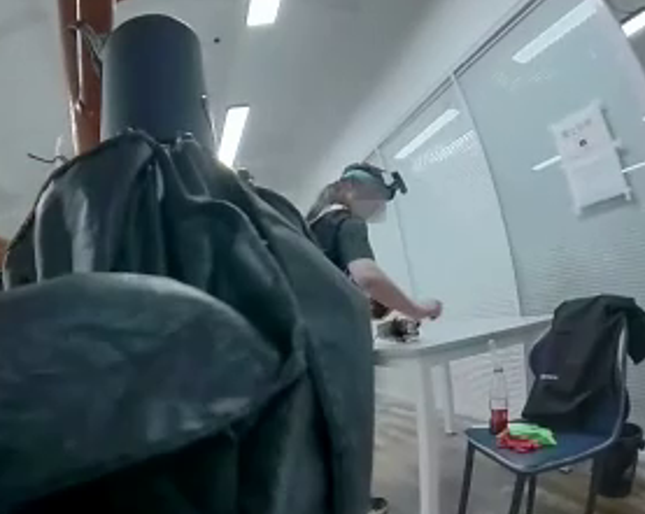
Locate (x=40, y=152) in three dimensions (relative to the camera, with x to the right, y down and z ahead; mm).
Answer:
(-3436, -1629, 3710)

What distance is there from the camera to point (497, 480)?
1733mm

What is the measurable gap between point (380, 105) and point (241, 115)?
4.494 ft

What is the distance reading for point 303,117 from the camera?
492.0 centimetres

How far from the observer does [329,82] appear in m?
4.346

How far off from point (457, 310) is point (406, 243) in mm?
861

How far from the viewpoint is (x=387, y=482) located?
73.29 inches

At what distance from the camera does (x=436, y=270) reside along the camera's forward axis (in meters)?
3.289

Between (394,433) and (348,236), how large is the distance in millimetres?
2032

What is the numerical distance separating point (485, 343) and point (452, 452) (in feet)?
3.845

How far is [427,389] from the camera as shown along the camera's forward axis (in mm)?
1329

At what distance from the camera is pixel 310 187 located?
5.478 m

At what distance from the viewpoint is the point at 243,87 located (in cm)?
423.3

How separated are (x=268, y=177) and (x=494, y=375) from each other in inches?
200.45

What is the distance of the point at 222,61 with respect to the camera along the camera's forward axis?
3.817 m

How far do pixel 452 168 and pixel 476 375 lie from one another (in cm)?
160.2

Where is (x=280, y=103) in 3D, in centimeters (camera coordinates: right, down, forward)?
(-43.6, -195.8, 461.6)

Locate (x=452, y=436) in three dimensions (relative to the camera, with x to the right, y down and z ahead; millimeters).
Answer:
(1042, 1238, 2512)
